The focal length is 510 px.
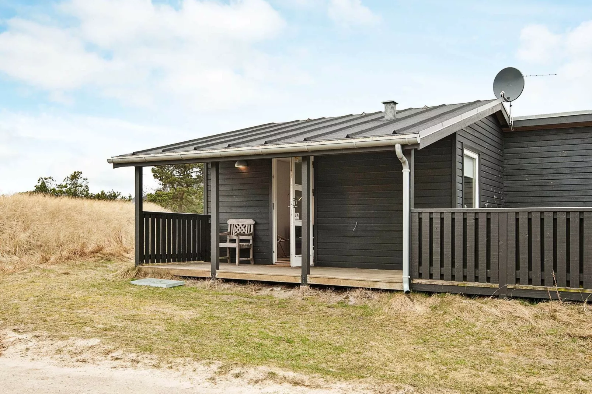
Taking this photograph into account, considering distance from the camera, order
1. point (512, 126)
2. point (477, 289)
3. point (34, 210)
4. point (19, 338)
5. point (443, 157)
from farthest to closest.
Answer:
point (34, 210), point (512, 126), point (443, 157), point (477, 289), point (19, 338)

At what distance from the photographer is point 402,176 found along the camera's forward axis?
311 inches

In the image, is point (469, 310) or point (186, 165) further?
point (186, 165)

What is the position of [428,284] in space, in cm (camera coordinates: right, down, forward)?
(160, 105, 611)

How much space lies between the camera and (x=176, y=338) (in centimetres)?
461

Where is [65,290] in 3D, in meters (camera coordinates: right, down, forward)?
(-3.27, 1.33, 7.20)

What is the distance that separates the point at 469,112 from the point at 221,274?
4368 mm

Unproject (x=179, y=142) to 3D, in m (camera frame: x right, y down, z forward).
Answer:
(-2.11, -0.99, 9.19)

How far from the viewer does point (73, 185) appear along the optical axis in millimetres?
23859

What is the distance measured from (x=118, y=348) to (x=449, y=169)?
5.21 metres

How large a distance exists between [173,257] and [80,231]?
16.2ft

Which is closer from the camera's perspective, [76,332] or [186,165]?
[76,332]

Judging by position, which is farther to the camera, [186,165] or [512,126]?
[186,165]

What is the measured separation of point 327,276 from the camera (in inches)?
271

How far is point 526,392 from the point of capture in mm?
3236

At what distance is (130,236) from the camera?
1392cm

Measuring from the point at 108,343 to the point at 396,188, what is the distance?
16.3 feet

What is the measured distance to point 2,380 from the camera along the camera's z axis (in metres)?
3.50

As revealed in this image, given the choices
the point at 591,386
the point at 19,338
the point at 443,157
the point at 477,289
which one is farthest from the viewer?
the point at 443,157

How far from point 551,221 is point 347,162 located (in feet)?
11.6

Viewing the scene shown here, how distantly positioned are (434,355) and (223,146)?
449 cm

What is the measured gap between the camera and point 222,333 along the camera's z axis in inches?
190

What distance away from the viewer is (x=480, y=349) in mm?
4297
